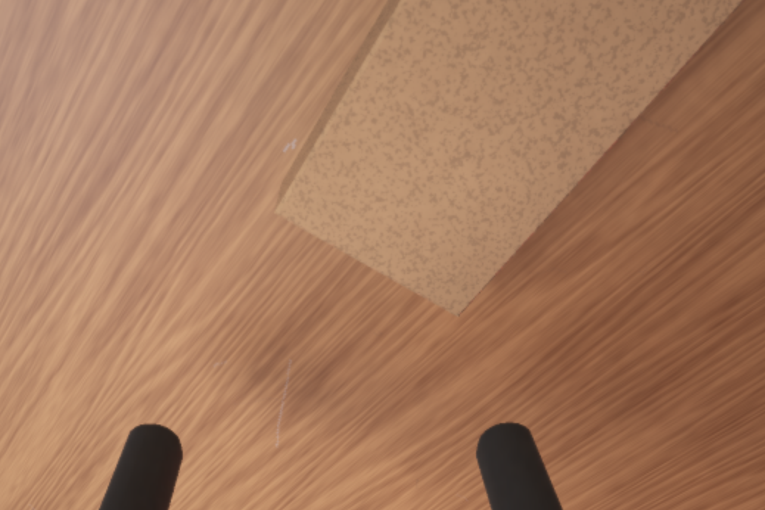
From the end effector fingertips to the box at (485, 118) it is 8.1 centimeters.
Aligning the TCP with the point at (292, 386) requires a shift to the left.
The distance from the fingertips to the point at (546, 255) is 7.4 centimeters.
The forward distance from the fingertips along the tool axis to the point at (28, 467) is 3.7 centimeters.
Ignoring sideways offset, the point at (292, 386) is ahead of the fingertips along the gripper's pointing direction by 3.4 centimeters.
